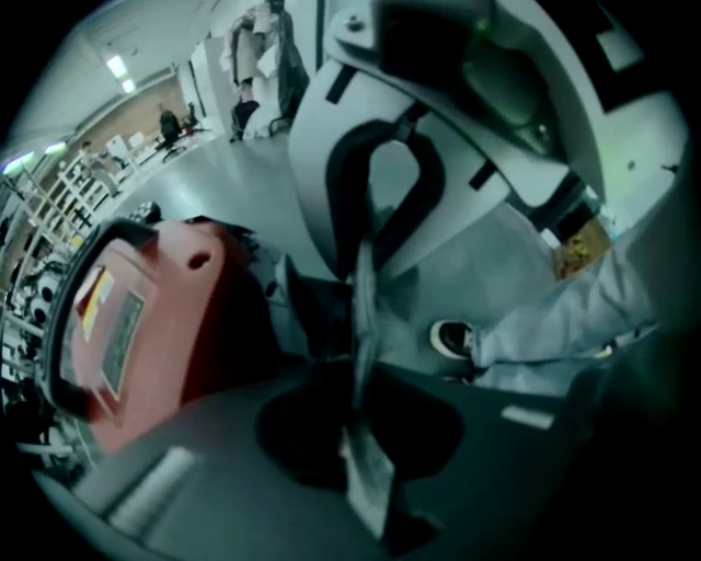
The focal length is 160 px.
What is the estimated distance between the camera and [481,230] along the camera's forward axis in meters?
0.686

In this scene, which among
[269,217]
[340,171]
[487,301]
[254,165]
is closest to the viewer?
[340,171]

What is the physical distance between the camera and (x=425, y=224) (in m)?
0.084

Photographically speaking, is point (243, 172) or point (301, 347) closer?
point (301, 347)

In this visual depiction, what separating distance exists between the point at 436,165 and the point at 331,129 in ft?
0.173

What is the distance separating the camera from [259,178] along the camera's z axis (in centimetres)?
86.2

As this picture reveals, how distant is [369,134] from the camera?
0.202 feet

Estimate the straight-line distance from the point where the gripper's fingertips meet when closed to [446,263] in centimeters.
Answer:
61.2

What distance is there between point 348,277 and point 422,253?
0.054 metres

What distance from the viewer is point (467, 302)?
1.729 feet

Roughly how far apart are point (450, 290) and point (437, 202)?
1.858 ft

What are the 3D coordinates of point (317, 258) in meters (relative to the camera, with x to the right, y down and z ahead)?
(-0.124, -0.086, 0.602)

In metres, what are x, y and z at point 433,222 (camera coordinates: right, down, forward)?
(0.045, -0.032, 0.083)

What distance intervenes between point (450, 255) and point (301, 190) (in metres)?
0.676

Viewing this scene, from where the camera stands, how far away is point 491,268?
60.1 cm

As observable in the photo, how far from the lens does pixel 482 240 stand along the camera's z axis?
0.659 meters

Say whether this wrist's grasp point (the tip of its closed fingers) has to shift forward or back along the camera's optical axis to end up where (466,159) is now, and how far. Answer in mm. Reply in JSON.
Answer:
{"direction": "back", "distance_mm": 53}

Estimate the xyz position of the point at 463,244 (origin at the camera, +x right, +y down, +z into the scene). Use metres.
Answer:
(0.495, -0.159, 0.636)

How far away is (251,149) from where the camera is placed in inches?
42.49

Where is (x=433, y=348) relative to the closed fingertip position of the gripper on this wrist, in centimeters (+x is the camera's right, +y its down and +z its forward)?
(23.6, 14.8, 33.1)

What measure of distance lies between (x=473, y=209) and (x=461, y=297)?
1.908ft

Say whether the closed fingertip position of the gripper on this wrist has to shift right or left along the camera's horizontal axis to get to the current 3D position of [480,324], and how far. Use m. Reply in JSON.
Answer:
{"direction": "right", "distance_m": 0.457}

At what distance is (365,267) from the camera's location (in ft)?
0.349

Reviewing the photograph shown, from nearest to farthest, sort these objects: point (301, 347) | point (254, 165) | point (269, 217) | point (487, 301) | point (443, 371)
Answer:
point (301, 347)
point (443, 371)
point (487, 301)
point (269, 217)
point (254, 165)

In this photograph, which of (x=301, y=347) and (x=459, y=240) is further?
(x=459, y=240)

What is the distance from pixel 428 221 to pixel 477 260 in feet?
2.392

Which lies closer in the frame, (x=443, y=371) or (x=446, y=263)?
(x=443, y=371)
